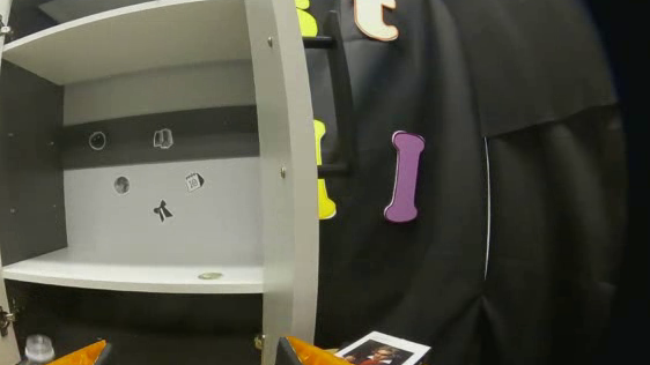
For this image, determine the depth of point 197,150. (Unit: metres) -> The depth is 0.725 meters.
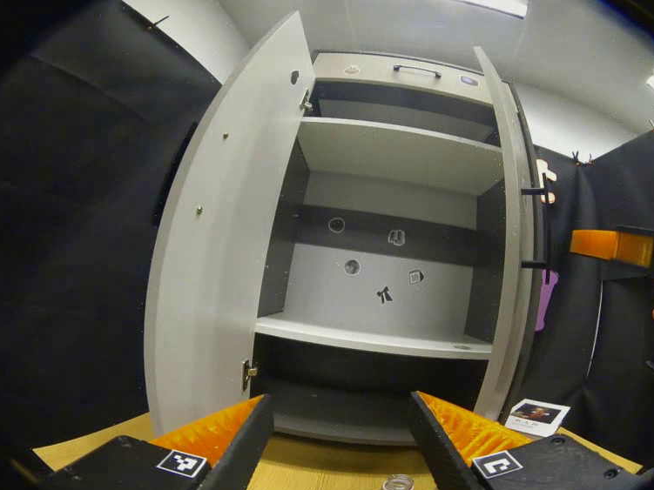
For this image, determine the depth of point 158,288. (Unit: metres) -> The depth is 0.187 meters.
